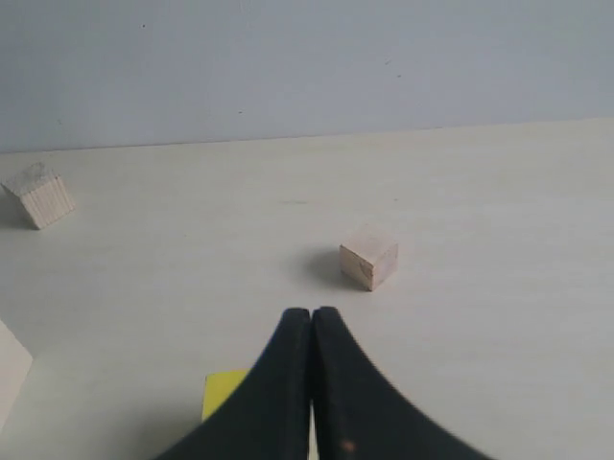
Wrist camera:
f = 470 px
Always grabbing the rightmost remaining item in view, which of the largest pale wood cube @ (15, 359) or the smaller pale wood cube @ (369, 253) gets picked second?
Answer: the largest pale wood cube
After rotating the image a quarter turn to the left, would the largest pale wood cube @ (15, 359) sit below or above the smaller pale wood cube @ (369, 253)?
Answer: below
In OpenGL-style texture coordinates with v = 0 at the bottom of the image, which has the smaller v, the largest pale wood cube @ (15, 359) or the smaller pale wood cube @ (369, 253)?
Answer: the largest pale wood cube
